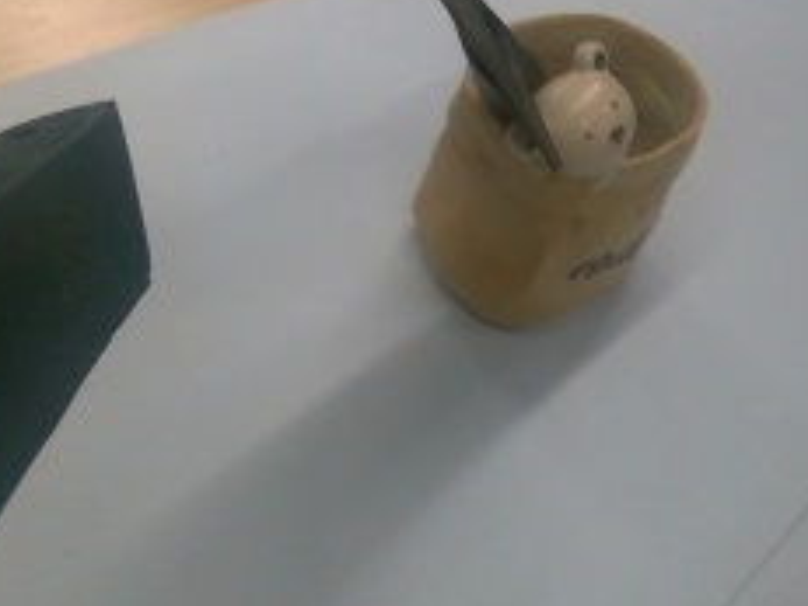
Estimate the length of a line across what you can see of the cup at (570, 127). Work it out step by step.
Real size ≈ 10.9 cm
Opposite edges: (476, 316), (623, 22)
Size in pixels = √((623 - 476)² + (316 - 22)²) = 329 px
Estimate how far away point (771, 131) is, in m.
0.351
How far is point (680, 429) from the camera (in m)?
0.246
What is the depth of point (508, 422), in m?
0.238
